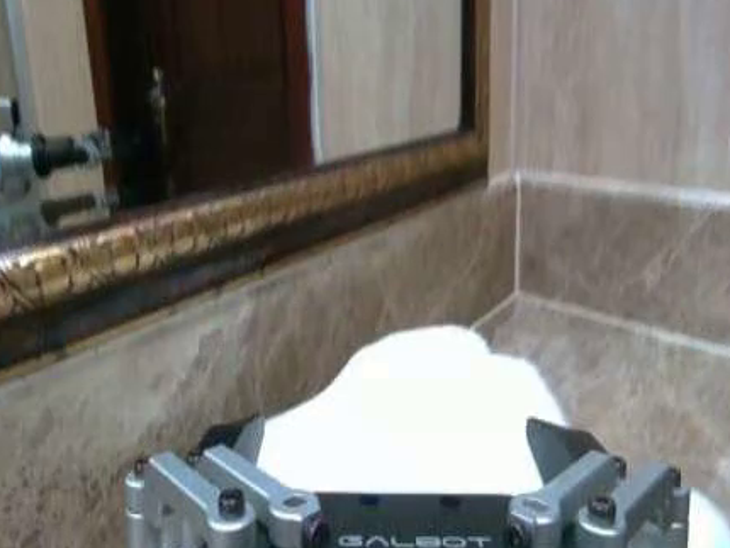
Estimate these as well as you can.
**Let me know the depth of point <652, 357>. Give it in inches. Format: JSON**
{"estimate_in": 22.4}

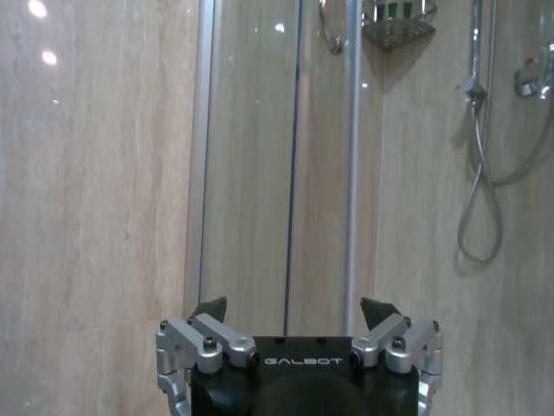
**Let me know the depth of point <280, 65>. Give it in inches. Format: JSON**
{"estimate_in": 19.9}

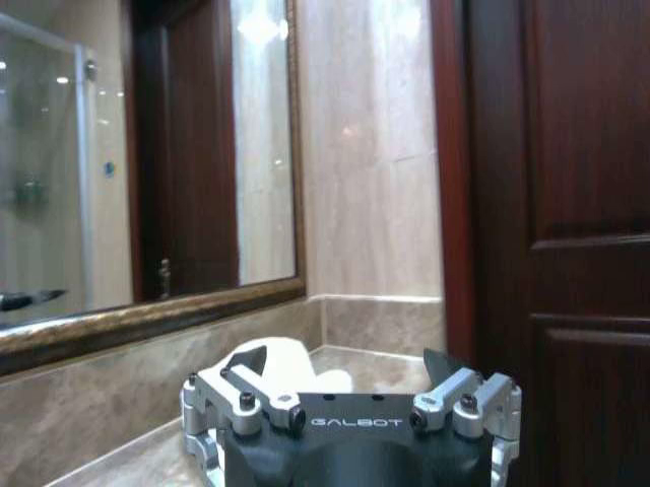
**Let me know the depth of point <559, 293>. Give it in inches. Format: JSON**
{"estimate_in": 31.6}

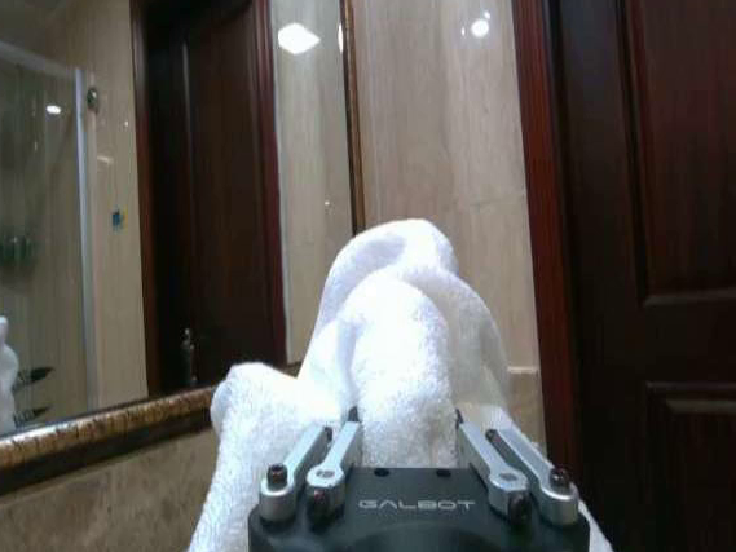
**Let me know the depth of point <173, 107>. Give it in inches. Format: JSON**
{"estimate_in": 69.0}

